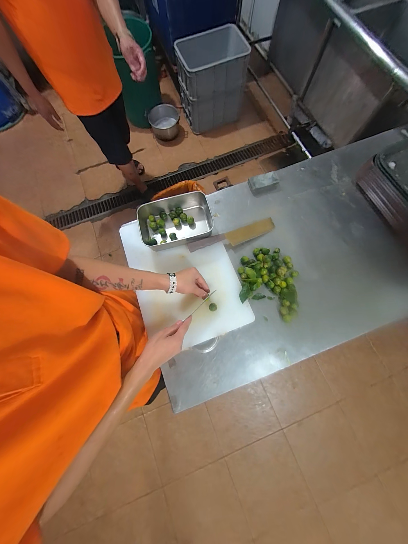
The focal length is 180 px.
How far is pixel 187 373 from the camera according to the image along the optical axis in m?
0.494

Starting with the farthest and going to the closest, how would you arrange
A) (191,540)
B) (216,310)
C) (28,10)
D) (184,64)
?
1. (184,64)
2. (191,540)
3. (28,10)
4. (216,310)

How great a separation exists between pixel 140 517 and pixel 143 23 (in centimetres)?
331.7

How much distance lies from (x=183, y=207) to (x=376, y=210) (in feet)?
2.104

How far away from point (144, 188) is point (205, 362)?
5.286 feet

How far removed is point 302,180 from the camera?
64.6 centimetres

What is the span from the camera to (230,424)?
3.778 ft

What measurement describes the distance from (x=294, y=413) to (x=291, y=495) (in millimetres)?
439

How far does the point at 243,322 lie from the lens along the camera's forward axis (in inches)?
19.86

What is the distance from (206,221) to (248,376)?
48.2 cm

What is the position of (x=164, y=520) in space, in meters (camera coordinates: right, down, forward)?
(-0.236, 1.492, 1.054)

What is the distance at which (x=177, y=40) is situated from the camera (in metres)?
1.322

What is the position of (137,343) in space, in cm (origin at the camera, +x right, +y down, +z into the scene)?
(-17.9, 19.2, 47.2)

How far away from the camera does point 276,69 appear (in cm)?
163.6

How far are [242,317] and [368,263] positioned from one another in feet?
1.410

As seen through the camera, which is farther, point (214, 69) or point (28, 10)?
point (214, 69)

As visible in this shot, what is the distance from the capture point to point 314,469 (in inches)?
41.34

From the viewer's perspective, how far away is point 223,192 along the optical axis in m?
0.636

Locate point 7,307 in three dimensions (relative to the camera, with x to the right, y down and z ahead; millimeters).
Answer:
(-222, 40, 199)

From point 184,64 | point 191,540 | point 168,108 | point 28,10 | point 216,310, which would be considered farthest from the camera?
point 168,108

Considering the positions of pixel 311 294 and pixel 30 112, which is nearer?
pixel 311 294

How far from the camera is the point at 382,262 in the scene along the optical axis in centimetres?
53.3

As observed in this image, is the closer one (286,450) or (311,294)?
(311,294)
